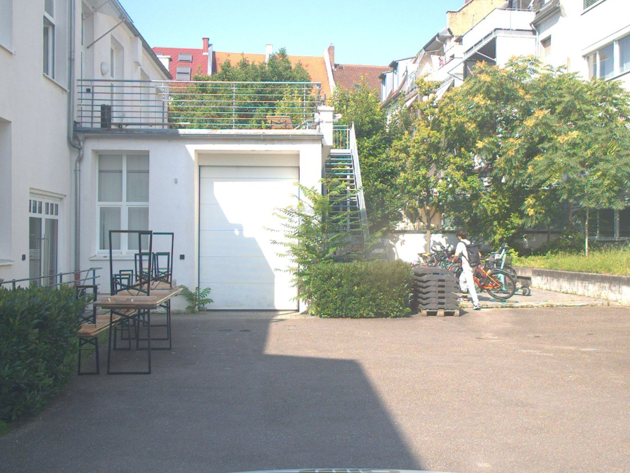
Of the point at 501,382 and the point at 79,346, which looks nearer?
the point at 79,346

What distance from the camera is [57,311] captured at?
5.30 m

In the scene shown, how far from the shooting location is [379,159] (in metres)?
26.1

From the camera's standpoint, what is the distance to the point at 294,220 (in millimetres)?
15369

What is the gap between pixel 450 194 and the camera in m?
21.7

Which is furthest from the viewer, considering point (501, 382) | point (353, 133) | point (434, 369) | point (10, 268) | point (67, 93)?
point (353, 133)

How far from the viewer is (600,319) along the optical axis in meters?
12.7

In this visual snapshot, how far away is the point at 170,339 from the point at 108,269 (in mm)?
5723

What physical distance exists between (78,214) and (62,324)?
9.88m

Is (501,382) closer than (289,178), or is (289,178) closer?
(501,382)

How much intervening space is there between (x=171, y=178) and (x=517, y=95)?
12.7 meters

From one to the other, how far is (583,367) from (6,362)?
6452 millimetres

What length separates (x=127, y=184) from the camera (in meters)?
15.1

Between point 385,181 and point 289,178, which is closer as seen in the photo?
point 289,178

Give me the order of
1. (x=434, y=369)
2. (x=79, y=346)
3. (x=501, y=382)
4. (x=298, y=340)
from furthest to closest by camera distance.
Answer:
1. (x=298, y=340)
2. (x=434, y=369)
3. (x=501, y=382)
4. (x=79, y=346)

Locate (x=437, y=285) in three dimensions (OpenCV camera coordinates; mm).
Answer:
(2563, 970, 13290)

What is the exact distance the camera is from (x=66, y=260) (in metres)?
14.2

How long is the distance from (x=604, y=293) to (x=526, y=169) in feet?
20.3

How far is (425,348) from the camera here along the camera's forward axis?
9255mm

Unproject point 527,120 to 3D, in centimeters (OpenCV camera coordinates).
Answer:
(689, -358, 2061)

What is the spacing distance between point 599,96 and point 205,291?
14.4m

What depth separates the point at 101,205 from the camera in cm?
1507

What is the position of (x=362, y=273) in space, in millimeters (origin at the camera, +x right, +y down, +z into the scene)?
(948, 707, 12861)
